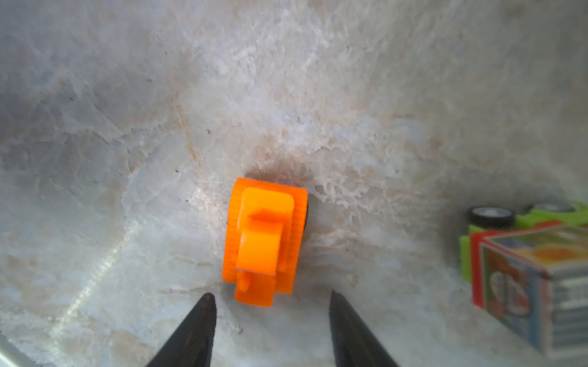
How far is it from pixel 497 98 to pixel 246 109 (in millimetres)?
99

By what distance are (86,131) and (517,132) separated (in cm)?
18.1

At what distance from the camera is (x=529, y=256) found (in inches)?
2.76

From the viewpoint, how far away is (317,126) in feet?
0.30

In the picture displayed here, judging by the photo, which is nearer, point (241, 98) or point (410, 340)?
point (241, 98)

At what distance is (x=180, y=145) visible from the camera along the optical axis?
0.09 meters

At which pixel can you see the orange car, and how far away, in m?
(263, 239), 0.067 m

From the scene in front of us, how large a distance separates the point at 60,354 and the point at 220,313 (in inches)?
3.70

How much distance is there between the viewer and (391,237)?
10.1 centimetres

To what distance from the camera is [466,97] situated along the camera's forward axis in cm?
9.3

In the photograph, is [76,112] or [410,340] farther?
[410,340]

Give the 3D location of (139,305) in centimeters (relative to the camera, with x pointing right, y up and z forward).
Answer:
(-7.8, -5.8, 10.3)

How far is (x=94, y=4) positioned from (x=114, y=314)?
13.5 cm

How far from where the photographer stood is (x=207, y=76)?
0.09m

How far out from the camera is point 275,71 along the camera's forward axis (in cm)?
8.8

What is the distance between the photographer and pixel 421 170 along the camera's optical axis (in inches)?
3.80

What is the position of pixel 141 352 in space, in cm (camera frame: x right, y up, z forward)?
(-8.0, -8.3, 10.7)
